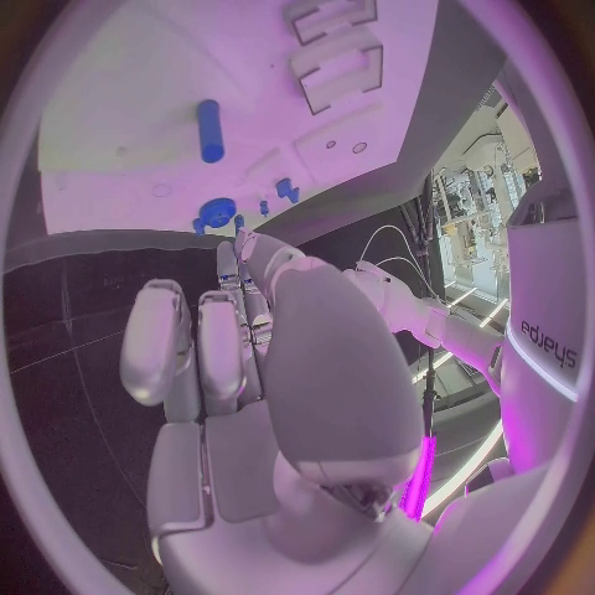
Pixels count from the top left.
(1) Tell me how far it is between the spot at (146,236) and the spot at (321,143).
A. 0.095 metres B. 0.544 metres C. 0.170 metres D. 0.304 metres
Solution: D
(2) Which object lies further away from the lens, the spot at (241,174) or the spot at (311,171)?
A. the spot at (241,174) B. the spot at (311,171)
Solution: B
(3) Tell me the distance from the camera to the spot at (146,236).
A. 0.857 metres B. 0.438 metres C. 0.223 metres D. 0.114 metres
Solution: C
